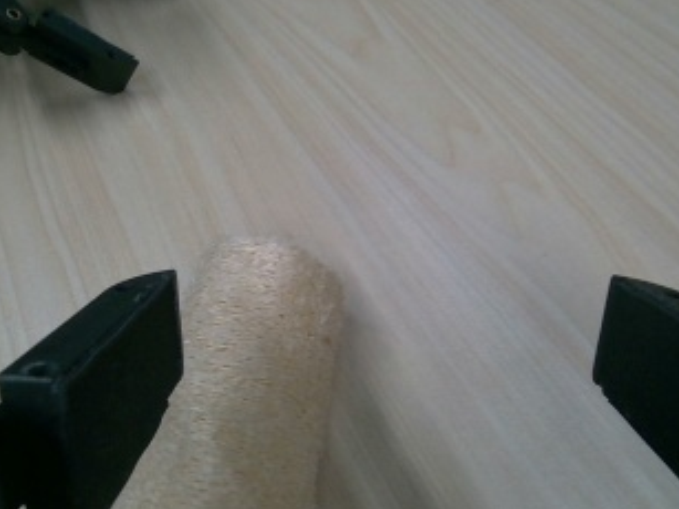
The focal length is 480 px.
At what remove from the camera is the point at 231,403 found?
0.112 m

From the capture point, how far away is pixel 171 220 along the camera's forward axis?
19.6 centimetres

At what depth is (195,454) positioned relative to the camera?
0.349 feet

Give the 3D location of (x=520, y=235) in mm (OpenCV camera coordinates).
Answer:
(70, -7, 184)

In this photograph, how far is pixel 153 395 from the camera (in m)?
0.078

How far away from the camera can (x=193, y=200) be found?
0.200m

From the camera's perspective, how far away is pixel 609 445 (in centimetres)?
14.7

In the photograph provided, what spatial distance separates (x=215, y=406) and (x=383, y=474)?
6.4cm

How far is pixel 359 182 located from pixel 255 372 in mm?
106

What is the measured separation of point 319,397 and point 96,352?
7.8cm

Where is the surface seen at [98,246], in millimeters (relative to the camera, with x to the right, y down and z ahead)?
(-96, -3, 191)

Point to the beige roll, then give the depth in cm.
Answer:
[253, 368], 11.7 cm

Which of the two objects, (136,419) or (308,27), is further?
(308,27)

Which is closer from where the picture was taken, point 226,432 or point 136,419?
point 136,419

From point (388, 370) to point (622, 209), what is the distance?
0.114m

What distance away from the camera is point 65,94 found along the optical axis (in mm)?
235

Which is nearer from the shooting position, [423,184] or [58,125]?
[423,184]

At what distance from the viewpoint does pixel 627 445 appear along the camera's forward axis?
0.147m
